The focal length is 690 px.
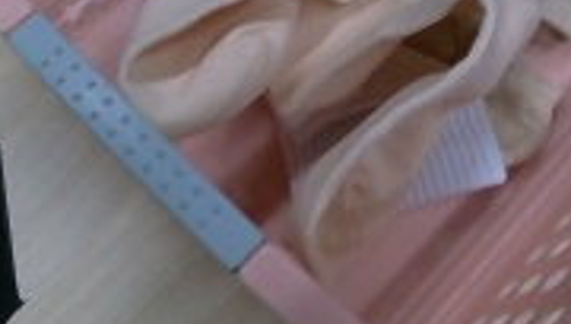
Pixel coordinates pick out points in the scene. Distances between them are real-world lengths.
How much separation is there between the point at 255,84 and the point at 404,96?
0.043 meters

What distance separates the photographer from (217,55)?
18.4 centimetres

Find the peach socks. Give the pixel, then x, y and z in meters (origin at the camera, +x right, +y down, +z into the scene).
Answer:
(341, 4), at (0.018, -0.051, 0.220)

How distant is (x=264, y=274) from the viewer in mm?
151

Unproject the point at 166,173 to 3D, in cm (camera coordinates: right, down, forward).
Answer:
(-2.7, 0.2, 15.6)

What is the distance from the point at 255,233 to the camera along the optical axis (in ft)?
0.500

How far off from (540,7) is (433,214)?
0.276 feet

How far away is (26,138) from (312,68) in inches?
4.19

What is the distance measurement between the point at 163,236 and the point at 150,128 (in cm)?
8.4

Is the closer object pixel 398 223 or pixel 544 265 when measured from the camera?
pixel 544 265

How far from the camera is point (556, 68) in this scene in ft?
0.846

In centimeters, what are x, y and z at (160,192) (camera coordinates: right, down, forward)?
(-2.8, 0.7, 15.5)

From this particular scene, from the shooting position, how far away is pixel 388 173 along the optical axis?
19.8 cm

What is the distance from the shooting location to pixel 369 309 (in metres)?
0.230

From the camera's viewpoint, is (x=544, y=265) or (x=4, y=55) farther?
(x=4, y=55)

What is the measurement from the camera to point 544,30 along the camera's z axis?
251 millimetres

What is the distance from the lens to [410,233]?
0.238 meters

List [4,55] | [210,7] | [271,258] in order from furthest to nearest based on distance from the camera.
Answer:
[4,55] > [210,7] > [271,258]
